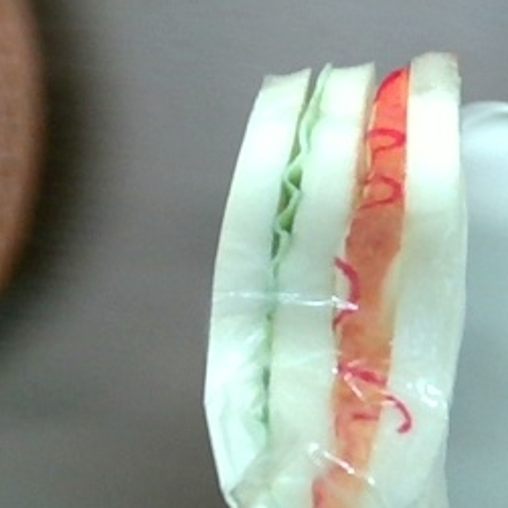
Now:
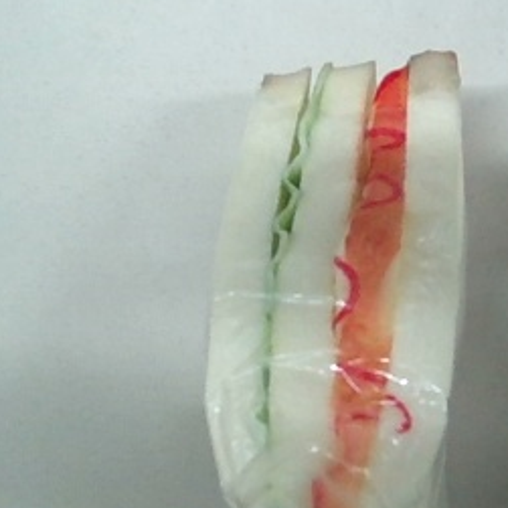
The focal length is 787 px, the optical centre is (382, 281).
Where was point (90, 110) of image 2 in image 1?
out of view
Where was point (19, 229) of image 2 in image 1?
out of view
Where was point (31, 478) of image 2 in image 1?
out of view
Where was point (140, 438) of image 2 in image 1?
out of view
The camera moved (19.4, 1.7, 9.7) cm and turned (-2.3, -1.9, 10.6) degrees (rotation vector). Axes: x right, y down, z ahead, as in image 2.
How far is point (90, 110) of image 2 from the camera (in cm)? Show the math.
Match in image 1: out of view, so can't triangulate
Depth by eye ≈ 23.7 cm
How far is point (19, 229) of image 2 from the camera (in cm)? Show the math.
Match in image 1: out of view, so can't triangulate
Depth by eye ≈ 25.0 cm
